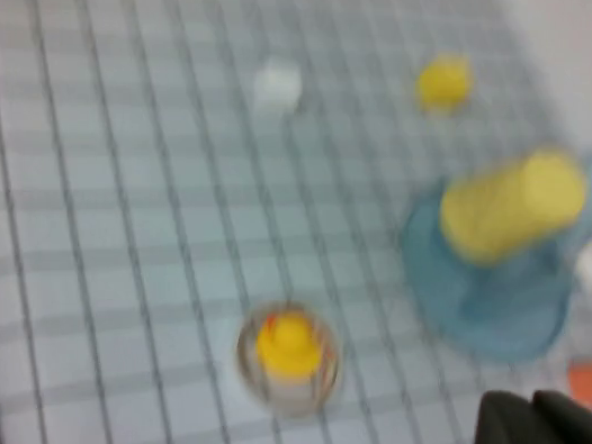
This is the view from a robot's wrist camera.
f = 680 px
> Quick one: is the cup at pixel (511, 207) under 4 inches wide?
Yes.
> Give me the range from the camera to the cup at pixel (511, 207). Reply in plain English.
From the viewpoint of this photo, the cup at pixel (511, 207) is 19.0 inches away.
